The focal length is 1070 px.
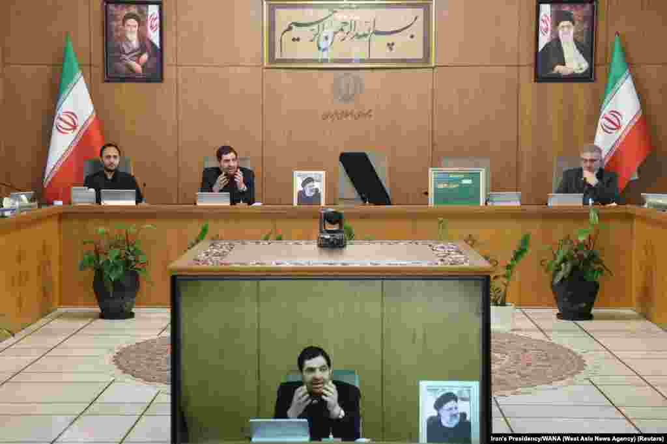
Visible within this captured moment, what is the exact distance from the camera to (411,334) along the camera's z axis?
15.1ft

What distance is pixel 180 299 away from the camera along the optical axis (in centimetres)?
463

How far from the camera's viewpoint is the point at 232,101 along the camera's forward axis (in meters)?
11.0

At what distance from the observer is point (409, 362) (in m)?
4.60

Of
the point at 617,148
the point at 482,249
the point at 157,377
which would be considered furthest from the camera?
the point at 617,148

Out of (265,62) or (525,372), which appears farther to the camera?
(265,62)

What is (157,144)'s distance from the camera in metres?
11.0

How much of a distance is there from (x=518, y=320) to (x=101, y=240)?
3.51m

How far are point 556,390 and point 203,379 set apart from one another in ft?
8.20

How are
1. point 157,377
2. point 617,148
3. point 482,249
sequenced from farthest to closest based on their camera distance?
point 617,148, point 482,249, point 157,377

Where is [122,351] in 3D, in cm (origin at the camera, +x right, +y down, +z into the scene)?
(-146, 89, 739)

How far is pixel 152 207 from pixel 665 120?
17.6 feet

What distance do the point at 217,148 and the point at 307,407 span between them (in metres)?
6.81

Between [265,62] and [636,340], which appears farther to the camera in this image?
[265,62]

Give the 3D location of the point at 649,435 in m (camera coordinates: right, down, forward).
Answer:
(1.54, 1.04, 5.22)

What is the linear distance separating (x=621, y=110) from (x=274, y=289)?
6913 millimetres

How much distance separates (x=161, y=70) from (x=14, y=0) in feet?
5.48

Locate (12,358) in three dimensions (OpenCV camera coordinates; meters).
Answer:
(-2.15, 0.92, 7.18)

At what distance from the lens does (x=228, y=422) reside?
4590 millimetres

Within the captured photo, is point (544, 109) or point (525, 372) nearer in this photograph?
point (525, 372)

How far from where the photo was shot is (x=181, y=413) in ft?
15.1

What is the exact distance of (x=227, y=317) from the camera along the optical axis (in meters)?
4.62

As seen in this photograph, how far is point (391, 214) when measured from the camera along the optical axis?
350 inches
